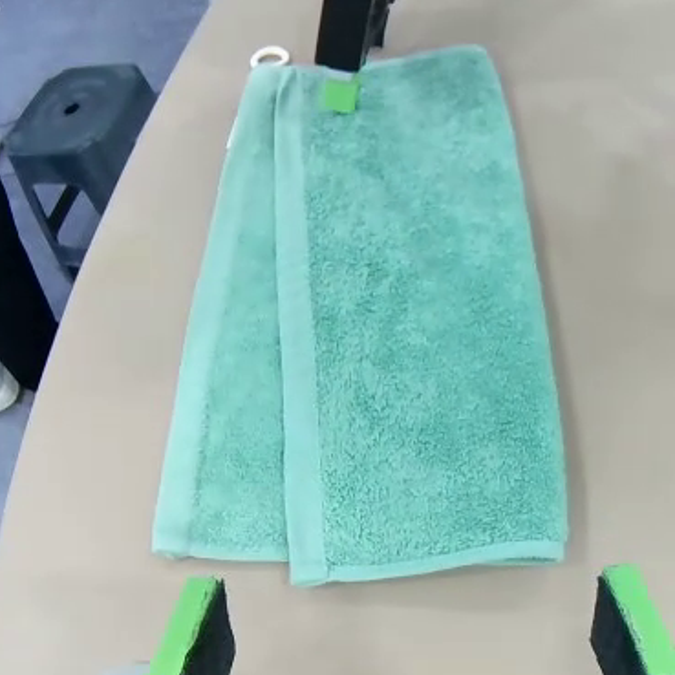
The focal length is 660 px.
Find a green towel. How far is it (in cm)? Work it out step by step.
Position in the image: (410, 357)
Endpoints: (186, 336), (539, 301)
Apparent span = √((539 - 186)² + (336 - 301)²) = 355 px
Real span ≈ 19.6 cm
Distance from the camera = focal length × real span / apparent span = 660 × 19.6 / 355 = 36.4 cm
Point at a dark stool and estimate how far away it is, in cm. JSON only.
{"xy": [74, 138], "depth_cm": 106.2}
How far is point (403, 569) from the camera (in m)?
0.30
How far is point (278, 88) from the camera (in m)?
0.43
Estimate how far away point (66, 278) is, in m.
1.45
